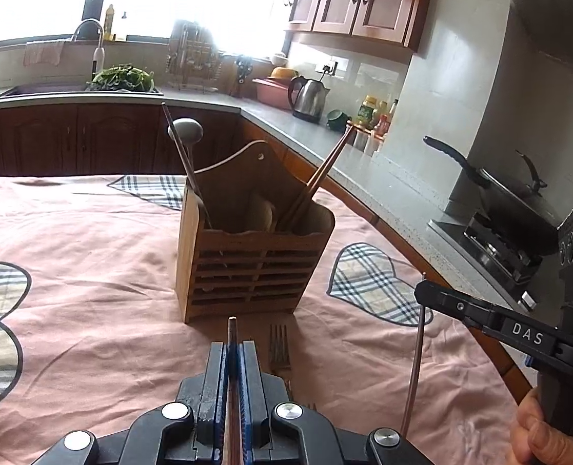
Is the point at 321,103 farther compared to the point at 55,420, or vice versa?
the point at 321,103

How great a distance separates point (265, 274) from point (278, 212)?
0.073 meters

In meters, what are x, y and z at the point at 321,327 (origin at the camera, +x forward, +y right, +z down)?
(0.378, 0.046, 0.115)

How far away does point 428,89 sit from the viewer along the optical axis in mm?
909

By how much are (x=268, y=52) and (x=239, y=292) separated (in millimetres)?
2059

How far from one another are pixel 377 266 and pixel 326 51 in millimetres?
1614

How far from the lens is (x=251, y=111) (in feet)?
4.349

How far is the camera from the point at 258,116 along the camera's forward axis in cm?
126.3

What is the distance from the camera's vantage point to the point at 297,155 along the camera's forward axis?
1.005m

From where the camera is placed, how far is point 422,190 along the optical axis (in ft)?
3.133

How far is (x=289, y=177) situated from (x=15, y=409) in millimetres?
354

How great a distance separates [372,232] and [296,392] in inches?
17.44

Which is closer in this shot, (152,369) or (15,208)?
(152,369)

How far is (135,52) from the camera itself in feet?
4.614

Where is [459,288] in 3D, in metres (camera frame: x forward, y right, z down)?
(0.532, 0.334, 0.093)

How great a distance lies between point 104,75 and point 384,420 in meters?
1.640

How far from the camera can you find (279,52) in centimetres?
193.9

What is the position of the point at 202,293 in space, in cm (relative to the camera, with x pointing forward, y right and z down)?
(30.4, -8.4, 6.1)

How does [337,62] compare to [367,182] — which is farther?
[337,62]

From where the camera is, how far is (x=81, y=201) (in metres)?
0.441

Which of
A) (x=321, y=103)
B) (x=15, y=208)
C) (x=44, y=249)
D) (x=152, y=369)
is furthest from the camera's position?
(x=321, y=103)

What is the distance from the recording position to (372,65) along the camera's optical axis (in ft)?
4.561

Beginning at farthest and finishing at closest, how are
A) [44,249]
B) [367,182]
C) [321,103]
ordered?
[321,103]
[367,182]
[44,249]
